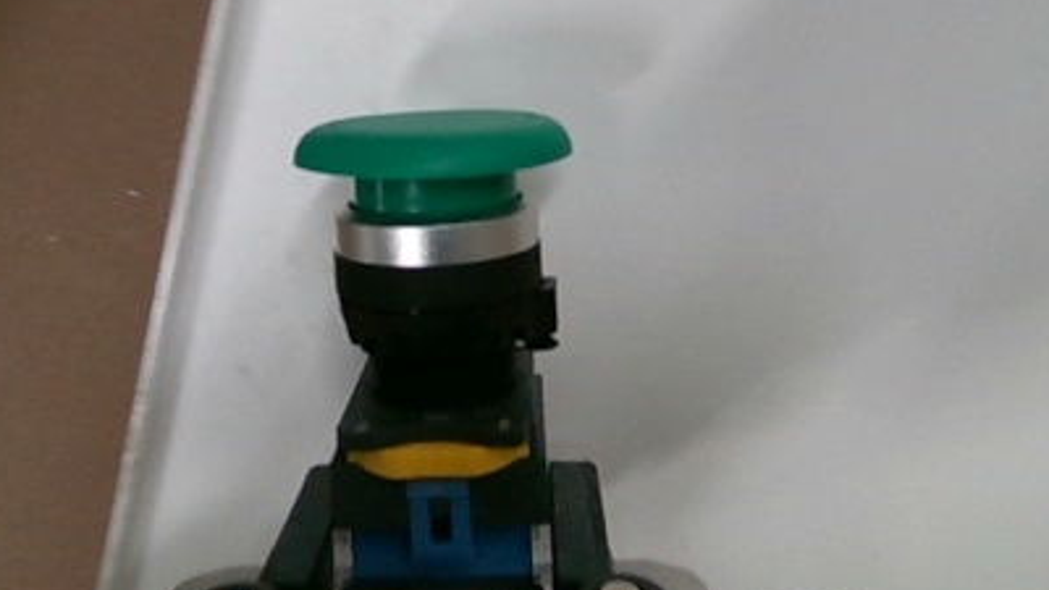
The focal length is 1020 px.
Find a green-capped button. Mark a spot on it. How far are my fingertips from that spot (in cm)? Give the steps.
Where the fingertips would meet: pixel (450, 520), depth ~ 16.4 cm
Green-capped button: pixel (420, 166), depth ~ 12.4 cm
Forward = object depth - fingertip depth = 12.4 - 16.4 = -4.0 cm
Right of the fingertips ~ -0.1 cm
Down from the fingertips ~ -5.8 cm
Distance = sqrt(forward**2 + right**2 + down**2) = sqrt((-4.0)**2 + (-0.1)**2 + (-5.8)**2) = 7.0 cm
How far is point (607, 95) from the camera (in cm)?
17.8
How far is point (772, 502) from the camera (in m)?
0.190
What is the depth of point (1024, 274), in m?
0.181
